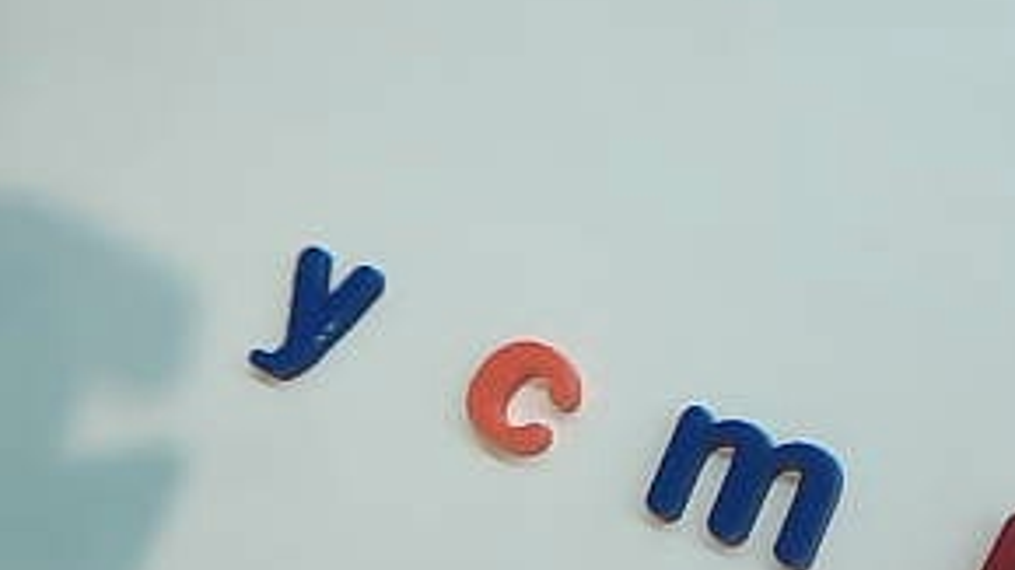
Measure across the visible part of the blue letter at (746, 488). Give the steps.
Physical size ≈ 2.2 cm
Edges: (725, 543), (765, 439)
Size in pixels = √((765 - 725)² + (543 - 439)²) = 111 px
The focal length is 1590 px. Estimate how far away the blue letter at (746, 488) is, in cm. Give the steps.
Distance from the camera = focal length · physical size / size in pixels = 1590 · 2.2 / 111 = 31.5 cm
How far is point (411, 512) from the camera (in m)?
0.34
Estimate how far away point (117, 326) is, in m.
0.40
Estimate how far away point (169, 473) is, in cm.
37.6
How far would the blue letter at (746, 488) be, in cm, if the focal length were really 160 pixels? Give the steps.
Distance from the camera = focal length · physical size / size in pixels = 160 · 2.2 / 111 = 3.2 cm
